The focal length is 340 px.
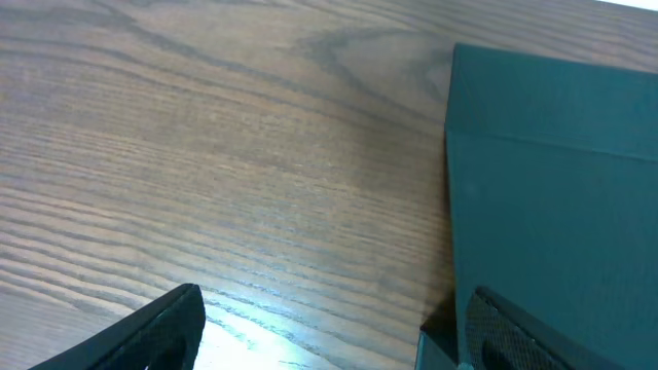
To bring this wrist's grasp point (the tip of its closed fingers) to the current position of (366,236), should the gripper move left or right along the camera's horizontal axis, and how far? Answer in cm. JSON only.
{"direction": "right", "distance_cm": 2.9}

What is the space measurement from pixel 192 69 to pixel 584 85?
1.117 feet

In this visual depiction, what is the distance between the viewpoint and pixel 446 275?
26.4cm

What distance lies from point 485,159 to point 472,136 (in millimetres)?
23

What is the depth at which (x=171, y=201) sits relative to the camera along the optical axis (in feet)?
0.895

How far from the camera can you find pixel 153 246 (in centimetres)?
26.8

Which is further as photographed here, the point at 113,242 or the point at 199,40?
the point at 199,40

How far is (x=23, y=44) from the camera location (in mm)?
293

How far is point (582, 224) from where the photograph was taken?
246mm

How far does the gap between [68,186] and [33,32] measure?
0.146 m

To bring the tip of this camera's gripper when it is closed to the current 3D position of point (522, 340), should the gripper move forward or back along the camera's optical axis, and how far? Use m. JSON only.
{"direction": "back", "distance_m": 0.028}

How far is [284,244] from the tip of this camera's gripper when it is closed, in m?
0.177

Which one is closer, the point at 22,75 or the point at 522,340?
the point at 522,340

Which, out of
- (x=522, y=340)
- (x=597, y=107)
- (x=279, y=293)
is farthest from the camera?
(x=597, y=107)

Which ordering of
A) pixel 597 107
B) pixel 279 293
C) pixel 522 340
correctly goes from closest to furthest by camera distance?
pixel 522 340 < pixel 279 293 < pixel 597 107

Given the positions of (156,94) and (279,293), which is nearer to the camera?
(279,293)

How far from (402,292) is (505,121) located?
0.548 feet

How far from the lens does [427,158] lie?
10.94 inches

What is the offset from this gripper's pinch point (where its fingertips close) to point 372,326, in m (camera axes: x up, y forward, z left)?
(-0.076, 0.164, -0.033)

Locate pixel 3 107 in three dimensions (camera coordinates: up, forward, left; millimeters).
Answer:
(67, 284, 282)

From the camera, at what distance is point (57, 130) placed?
11.08 inches

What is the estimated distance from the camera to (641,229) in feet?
0.793

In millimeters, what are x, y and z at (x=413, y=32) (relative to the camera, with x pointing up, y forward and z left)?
(136, 294, -73)

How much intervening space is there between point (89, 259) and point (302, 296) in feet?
0.572

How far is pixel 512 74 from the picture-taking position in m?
0.288

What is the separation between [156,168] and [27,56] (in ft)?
0.519

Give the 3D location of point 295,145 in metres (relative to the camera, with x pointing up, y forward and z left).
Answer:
(0.033, 0.279, 0.030)
